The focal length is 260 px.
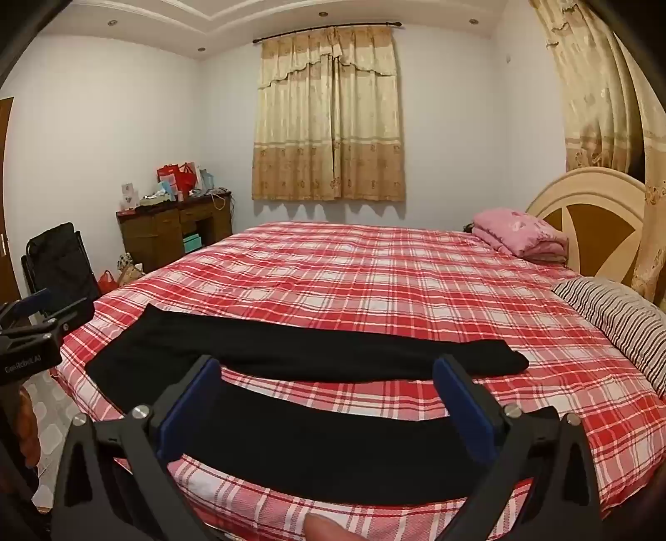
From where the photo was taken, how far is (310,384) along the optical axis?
0.37 meters

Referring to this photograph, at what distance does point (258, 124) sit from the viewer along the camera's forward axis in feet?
7.15

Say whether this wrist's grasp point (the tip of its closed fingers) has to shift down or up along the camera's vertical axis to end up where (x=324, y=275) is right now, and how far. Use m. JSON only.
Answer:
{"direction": "up", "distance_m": 0.064}

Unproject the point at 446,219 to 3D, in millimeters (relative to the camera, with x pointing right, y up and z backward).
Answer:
(1137, 601, -2146)

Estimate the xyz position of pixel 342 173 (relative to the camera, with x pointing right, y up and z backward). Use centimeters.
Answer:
(15.5, 101.6, -219.3)

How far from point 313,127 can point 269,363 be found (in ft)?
7.61

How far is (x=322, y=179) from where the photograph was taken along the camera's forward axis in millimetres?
2227

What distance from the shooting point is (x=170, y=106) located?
1.92 metres

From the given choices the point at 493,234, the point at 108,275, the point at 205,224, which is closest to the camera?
the point at 493,234

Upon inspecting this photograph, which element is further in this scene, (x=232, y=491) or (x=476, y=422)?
(x=232, y=491)

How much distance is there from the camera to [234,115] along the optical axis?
223.3cm

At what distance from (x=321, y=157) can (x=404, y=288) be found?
1907mm

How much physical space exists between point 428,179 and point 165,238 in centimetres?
235.4

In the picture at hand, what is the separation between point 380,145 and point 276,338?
2119mm

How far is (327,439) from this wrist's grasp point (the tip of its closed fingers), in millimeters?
215

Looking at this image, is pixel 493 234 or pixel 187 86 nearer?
pixel 493 234

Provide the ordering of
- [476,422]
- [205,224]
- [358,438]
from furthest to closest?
[205,224] → [358,438] → [476,422]

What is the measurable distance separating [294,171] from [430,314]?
2.16 metres

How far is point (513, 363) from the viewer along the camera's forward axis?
1.131 ft

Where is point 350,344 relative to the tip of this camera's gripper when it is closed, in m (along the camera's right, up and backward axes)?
(0.046, -0.077, -0.339)

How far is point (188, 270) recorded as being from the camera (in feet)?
2.58

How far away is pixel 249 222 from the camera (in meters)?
2.70

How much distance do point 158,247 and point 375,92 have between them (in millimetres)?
2314

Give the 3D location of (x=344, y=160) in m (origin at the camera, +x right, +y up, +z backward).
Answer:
(0.178, 1.137, -2.140)

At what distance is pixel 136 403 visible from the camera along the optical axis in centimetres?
29.0

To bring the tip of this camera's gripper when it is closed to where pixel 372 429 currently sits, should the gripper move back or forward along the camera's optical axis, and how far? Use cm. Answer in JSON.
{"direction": "forward", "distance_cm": 15.7}

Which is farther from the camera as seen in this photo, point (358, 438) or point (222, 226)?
point (222, 226)
